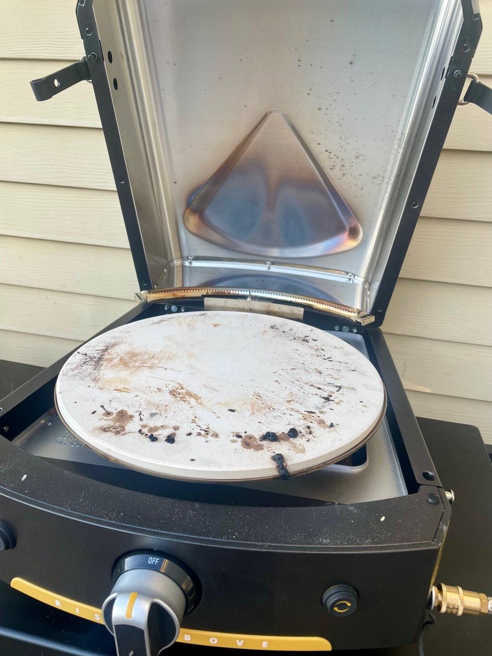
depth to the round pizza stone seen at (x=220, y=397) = 702 millimeters
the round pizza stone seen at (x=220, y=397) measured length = 404 millimeters
